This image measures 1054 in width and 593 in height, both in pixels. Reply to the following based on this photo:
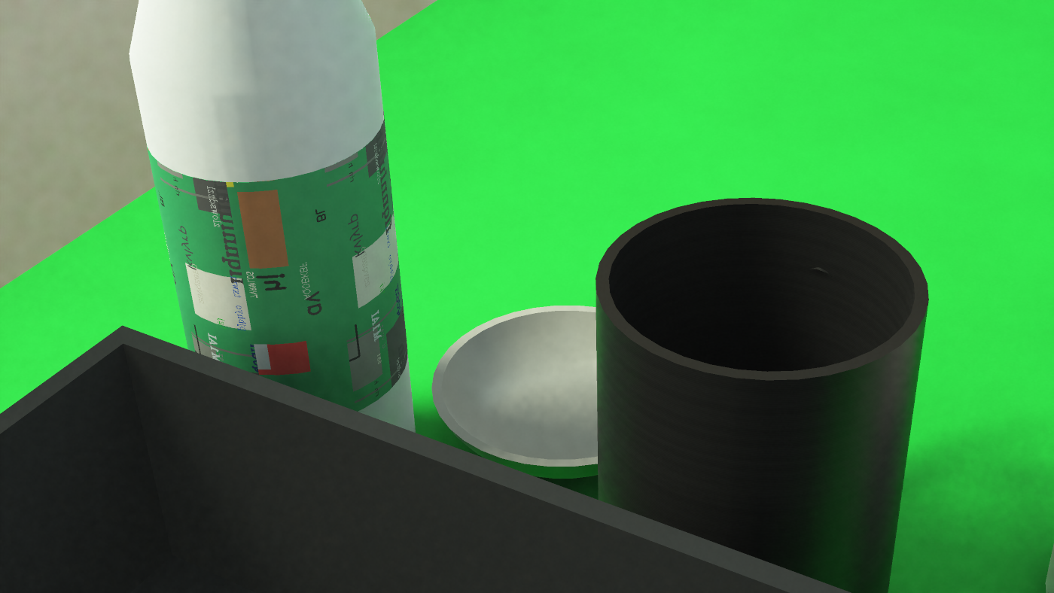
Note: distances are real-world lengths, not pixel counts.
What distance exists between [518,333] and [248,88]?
156 millimetres

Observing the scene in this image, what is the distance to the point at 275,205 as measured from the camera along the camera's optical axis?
35.7 centimetres

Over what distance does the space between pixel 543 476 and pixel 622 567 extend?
109mm

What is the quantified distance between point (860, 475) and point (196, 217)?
16.9 centimetres

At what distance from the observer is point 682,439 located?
32.0cm

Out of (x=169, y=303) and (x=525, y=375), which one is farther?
(x=169, y=303)

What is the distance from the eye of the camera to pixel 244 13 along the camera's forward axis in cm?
33.6

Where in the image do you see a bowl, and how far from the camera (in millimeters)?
(525, 390), 463 millimeters

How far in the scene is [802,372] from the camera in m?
0.306

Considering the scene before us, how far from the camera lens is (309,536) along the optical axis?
0.369 meters

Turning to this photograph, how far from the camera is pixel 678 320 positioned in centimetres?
37.8

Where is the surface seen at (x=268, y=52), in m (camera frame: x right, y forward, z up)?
(-0.059, 0.339, 0.056)

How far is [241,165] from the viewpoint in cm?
35.0

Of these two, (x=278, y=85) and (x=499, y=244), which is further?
(x=499, y=244)

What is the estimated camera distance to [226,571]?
399mm

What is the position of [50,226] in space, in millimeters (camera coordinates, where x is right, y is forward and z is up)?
(-268, 833, 39)

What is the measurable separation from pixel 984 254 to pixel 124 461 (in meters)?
0.307

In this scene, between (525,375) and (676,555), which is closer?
(676,555)
